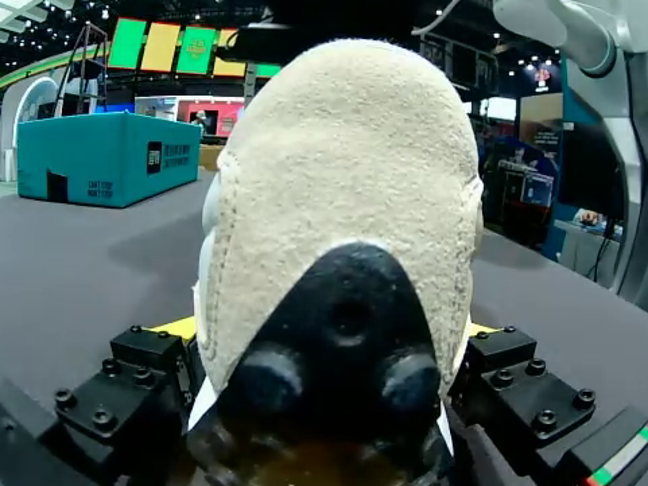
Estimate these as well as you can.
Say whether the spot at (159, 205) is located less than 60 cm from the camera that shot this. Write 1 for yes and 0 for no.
1

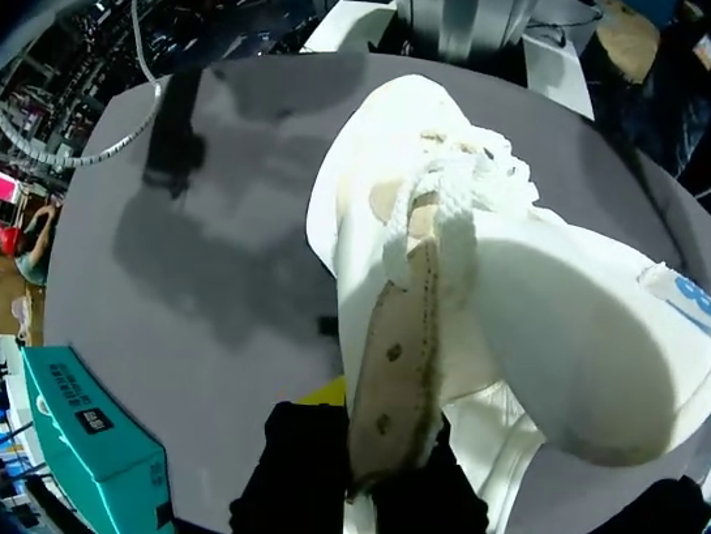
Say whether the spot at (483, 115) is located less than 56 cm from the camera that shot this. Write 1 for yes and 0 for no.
1

